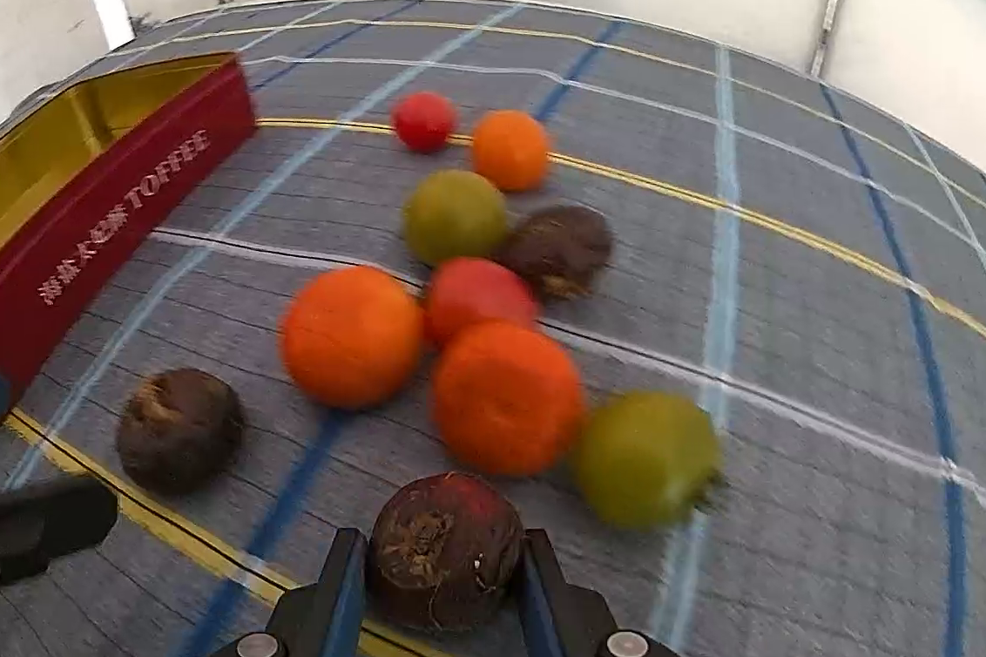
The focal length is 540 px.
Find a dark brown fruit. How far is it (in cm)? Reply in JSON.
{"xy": [445, 553], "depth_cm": 10.1}
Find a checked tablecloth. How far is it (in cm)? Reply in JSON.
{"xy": [835, 357], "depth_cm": 15.9}
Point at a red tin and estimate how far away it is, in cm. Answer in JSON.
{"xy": [112, 235], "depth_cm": 19.7}
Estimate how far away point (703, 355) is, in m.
0.161
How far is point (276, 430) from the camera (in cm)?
15.2
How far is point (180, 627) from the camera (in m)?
0.119
